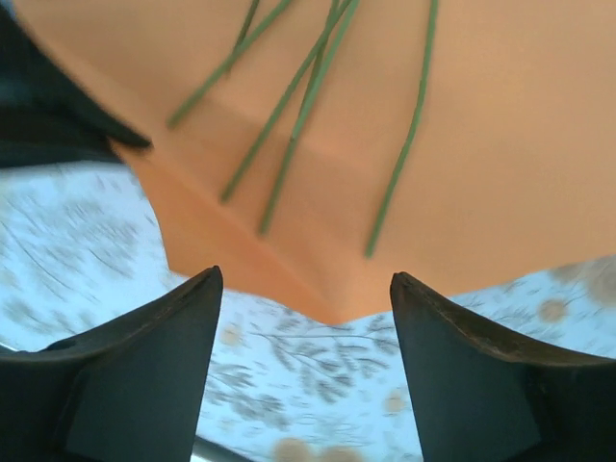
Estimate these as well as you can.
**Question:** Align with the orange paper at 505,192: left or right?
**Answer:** right

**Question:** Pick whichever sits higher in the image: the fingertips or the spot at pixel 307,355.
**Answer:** the fingertips

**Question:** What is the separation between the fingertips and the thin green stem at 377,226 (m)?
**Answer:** 0.155

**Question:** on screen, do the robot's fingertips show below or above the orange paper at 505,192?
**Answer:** below

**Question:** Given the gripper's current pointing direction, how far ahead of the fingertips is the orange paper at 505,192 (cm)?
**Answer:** 13.5

